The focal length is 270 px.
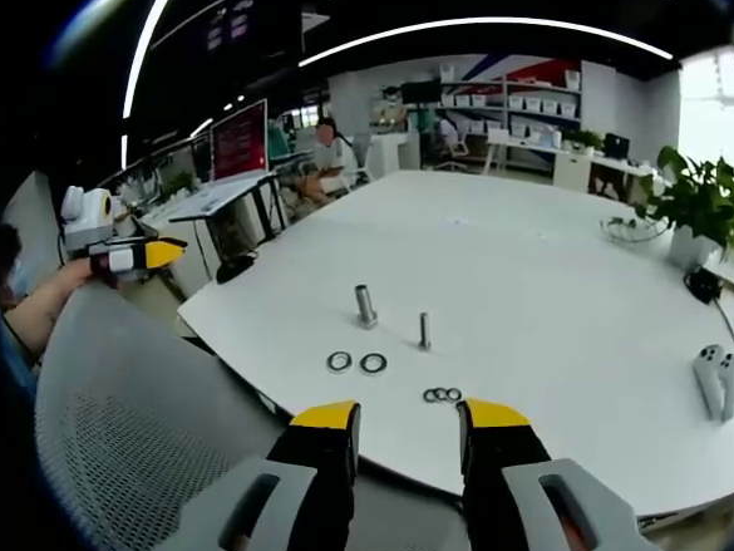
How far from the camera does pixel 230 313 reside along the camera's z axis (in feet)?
1.615

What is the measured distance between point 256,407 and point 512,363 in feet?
1.169

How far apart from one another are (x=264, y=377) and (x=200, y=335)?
8.47 inches

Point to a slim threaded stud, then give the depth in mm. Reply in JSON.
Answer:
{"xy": [423, 330], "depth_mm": 330}

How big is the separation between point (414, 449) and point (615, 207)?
1.158 metres

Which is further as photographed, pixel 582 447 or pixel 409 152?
pixel 409 152

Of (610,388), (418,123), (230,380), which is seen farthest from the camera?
(418,123)

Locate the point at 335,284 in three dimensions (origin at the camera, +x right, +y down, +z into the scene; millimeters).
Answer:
(-61, 17, 514)

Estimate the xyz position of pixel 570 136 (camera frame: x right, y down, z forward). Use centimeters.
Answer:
(240.7, -177.0, 220.3)

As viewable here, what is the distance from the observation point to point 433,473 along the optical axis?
0.204 meters

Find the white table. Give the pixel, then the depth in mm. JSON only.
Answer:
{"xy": [541, 274], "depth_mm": 436}

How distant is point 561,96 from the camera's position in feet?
10.004

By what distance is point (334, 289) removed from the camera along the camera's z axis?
50.2 cm

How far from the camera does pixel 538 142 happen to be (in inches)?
93.25

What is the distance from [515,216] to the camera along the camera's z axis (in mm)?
670

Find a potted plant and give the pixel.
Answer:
(704, 205)

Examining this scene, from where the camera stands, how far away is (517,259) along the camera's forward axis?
0.490 meters

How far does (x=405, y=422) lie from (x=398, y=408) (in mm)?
21

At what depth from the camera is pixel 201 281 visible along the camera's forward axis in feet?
6.744

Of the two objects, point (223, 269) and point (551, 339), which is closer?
point (551, 339)

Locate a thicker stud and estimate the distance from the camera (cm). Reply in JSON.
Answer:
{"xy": [367, 306], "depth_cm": 38.6}
